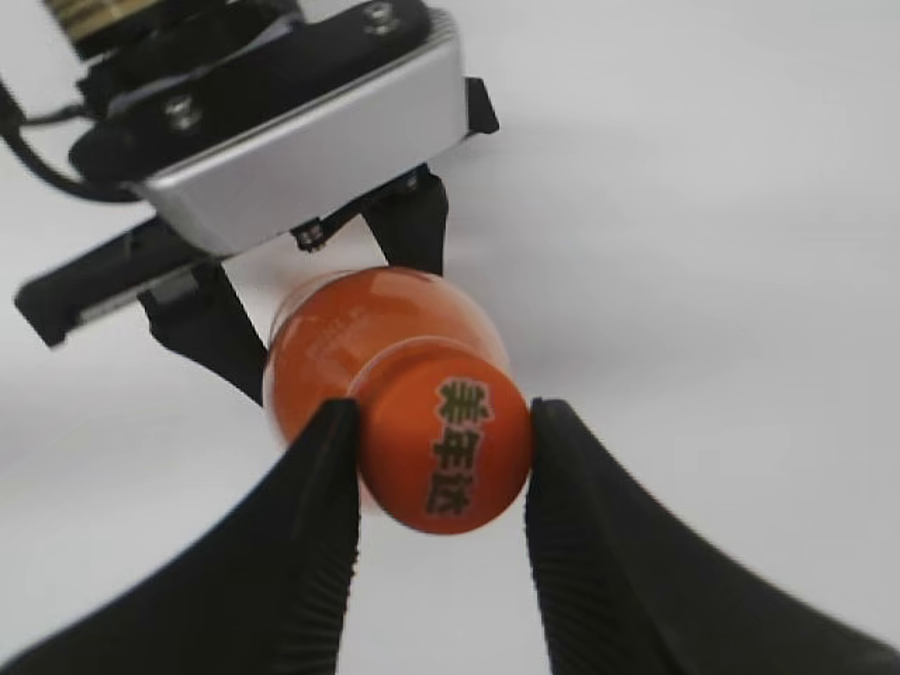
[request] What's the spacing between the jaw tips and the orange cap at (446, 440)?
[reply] That's about 15 mm.
